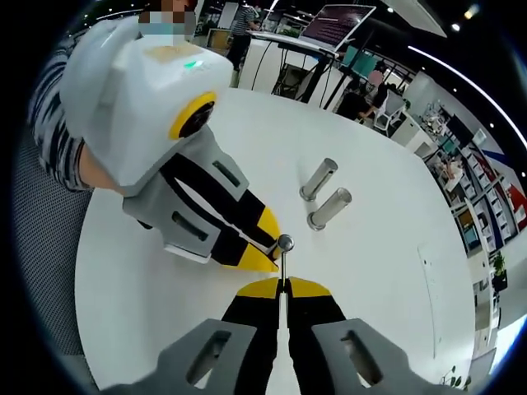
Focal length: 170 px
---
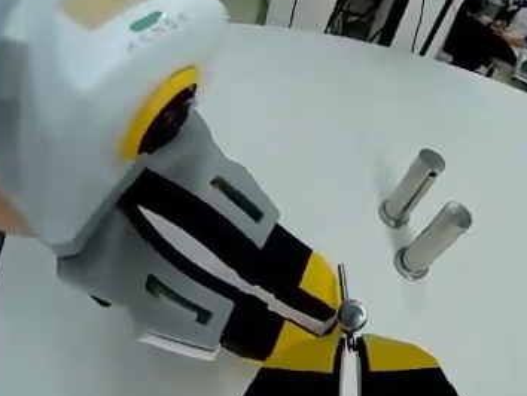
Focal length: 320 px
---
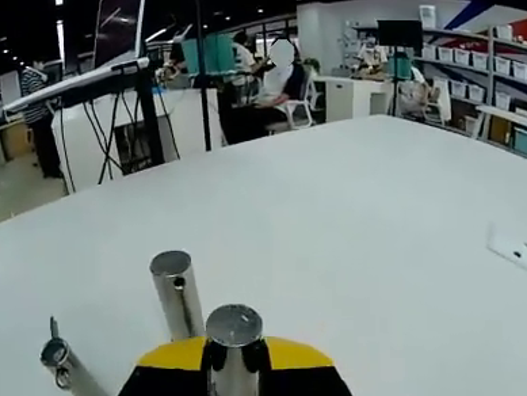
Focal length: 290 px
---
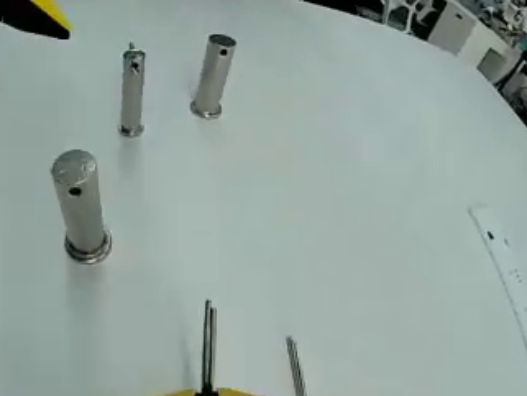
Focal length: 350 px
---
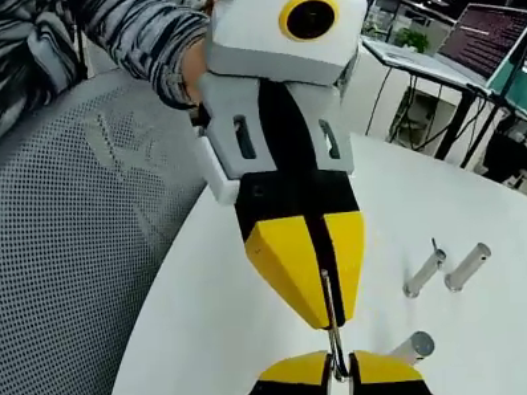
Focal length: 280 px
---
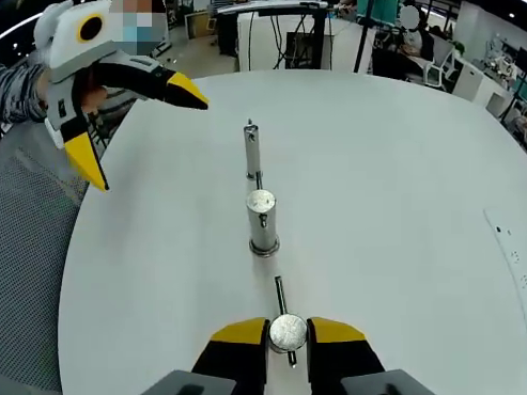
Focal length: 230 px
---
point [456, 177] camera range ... 25.7 cm
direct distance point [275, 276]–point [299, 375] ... 8.6 cm
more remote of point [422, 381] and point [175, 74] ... point [175, 74]
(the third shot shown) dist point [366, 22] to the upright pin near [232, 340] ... 595.5 cm
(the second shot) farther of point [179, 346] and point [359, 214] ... point [359, 214]
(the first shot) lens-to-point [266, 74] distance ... 154.9 cm
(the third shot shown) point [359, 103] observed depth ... 305.4 cm
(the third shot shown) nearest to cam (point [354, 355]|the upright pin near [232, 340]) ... the upright pin near [232, 340]
